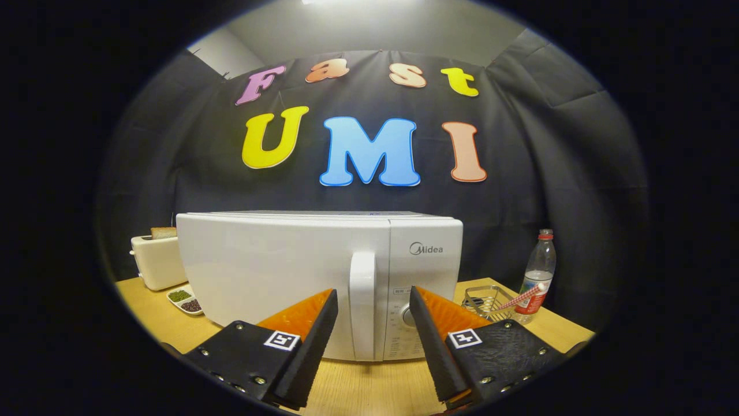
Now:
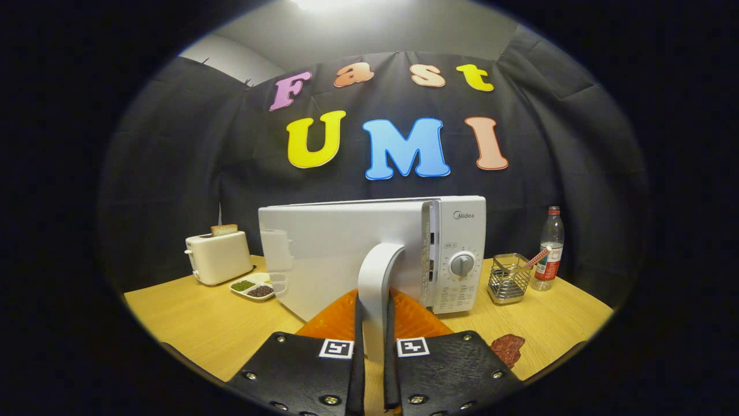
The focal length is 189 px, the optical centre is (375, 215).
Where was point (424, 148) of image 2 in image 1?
[391, 152]
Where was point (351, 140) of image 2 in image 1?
[310, 139]
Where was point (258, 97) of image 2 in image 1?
[229, 91]
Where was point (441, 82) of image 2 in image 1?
[421, 83]
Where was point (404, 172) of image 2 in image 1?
[365, 179]
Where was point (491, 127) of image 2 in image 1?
[470, 135]
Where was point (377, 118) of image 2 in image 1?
[342, 116]
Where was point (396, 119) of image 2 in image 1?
[364, 118]
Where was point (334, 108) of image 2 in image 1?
[298, 104]
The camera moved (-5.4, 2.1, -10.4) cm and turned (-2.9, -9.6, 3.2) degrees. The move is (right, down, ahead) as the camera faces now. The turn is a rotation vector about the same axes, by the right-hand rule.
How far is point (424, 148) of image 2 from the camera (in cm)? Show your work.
In image 1: (391, 152)
Lens distortion: too large to triangulate
Depth ≈ 70.2 cm
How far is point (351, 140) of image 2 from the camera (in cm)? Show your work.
In image 1: (310, 139)
Lens distortion: too large to triangulate
Depth ≈ 73.7 cm
